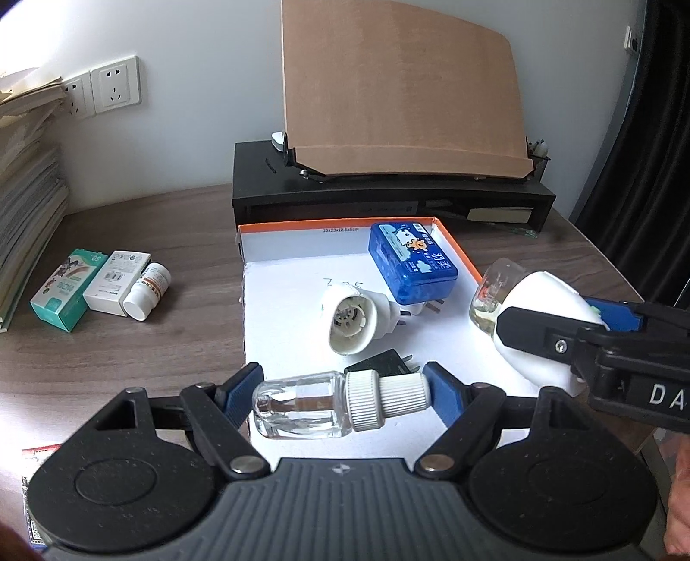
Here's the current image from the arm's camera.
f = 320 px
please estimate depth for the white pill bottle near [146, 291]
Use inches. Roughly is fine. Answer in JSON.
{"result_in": 11}
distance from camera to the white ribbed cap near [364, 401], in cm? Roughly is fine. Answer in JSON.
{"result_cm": 12}
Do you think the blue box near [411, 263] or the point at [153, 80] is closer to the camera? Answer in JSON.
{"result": "blue box near [411, 263]"}
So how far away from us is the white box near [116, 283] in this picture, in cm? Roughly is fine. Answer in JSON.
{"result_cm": 28}
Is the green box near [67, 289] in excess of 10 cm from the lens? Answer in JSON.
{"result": true}
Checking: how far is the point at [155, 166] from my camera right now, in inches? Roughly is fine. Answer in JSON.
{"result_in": 18}
